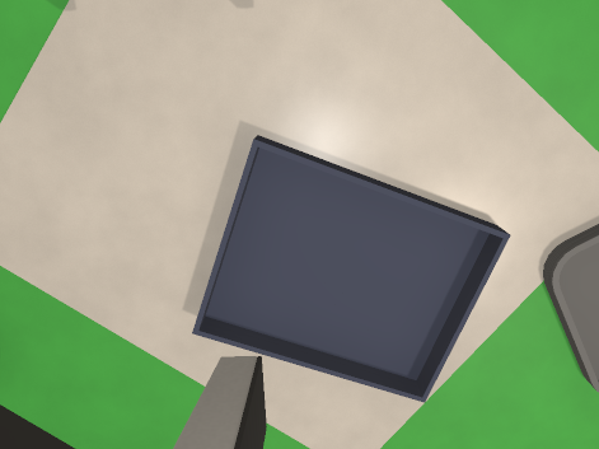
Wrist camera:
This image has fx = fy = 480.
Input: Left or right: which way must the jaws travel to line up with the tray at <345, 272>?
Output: left
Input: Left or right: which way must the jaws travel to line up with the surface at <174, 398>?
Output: left
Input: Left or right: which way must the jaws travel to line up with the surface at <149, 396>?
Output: left
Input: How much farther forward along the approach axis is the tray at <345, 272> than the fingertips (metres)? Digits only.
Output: 0.266
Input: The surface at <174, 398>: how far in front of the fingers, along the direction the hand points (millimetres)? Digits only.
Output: 267
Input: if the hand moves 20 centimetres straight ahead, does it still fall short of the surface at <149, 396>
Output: yes
